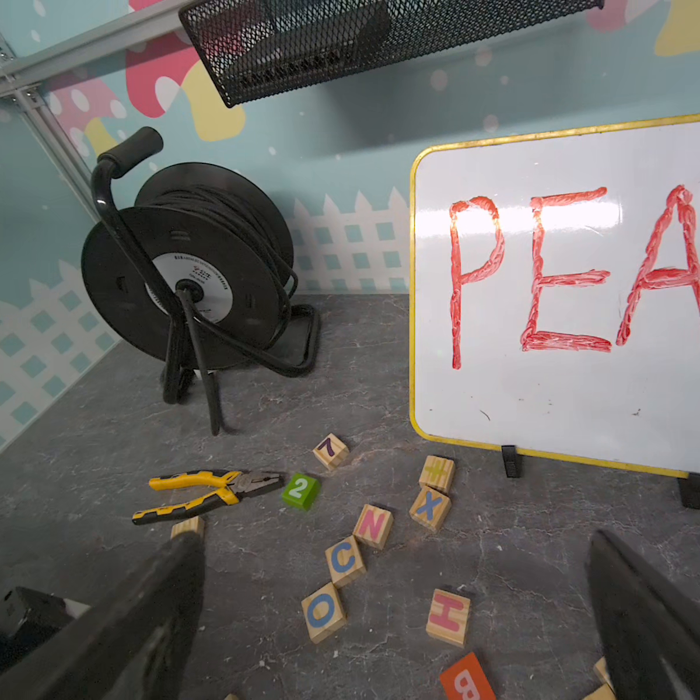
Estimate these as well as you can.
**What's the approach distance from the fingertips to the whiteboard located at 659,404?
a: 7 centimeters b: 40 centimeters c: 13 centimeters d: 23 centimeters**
d

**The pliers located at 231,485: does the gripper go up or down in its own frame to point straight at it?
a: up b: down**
b

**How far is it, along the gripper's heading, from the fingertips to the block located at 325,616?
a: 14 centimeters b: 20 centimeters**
a

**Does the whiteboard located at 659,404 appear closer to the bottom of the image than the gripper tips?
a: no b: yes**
a

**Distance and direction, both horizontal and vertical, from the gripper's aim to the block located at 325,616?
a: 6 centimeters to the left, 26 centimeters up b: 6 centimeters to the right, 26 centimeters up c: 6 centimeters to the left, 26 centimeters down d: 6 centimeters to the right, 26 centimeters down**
c

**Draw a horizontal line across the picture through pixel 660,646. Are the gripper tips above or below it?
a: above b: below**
a

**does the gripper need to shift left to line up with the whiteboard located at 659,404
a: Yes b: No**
b

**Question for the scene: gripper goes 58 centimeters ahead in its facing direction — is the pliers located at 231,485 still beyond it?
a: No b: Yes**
a

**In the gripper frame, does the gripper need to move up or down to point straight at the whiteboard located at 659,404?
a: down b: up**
a

